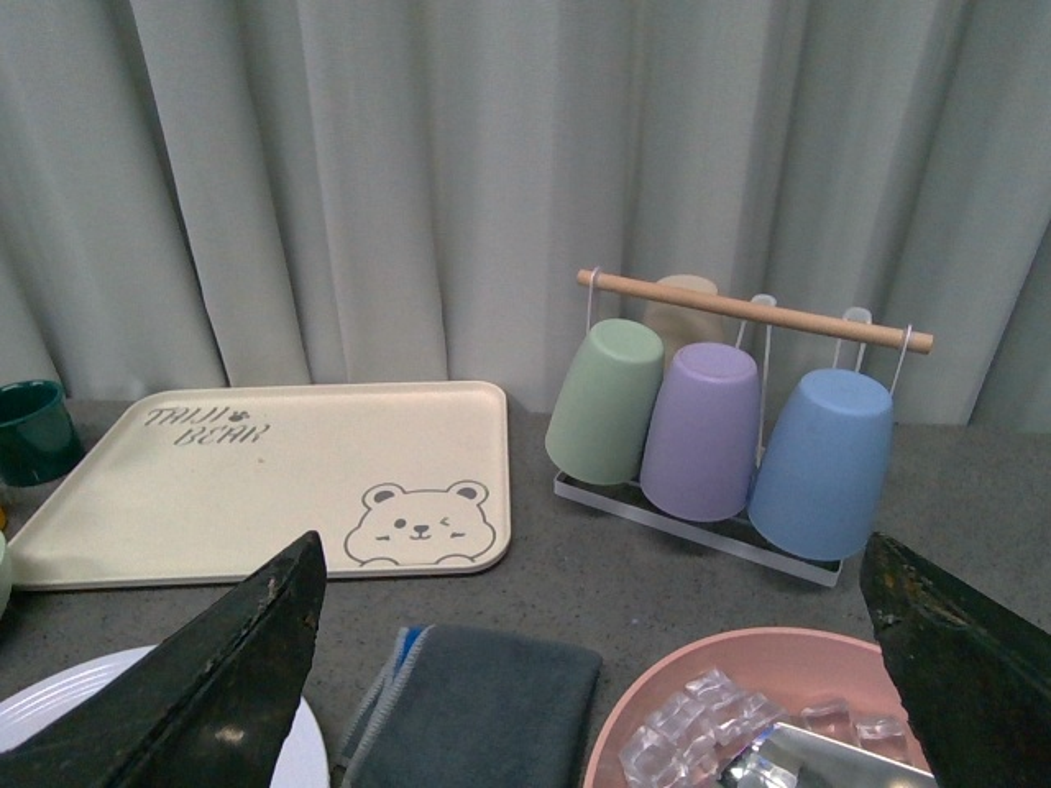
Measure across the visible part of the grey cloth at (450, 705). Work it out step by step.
Actual size ≈ 13.5 cm
Endpoints: (358, 705), (592, 705)
Apparent size = 592 − 358 = 234 px
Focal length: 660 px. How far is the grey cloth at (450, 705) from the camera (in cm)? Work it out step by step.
Distance = focal length × actual size ÷ apparent size = 660 × 13.5 ÷ 234 = 38.1 cm
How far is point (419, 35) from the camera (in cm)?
52.0
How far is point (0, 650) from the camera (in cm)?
43.0
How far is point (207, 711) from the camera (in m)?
0.070
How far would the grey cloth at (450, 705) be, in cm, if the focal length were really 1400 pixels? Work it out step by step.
Distance = focal length × actual size ÷ apparent size = 1400 × 13.5 ÷ 234 = 80.8 cm
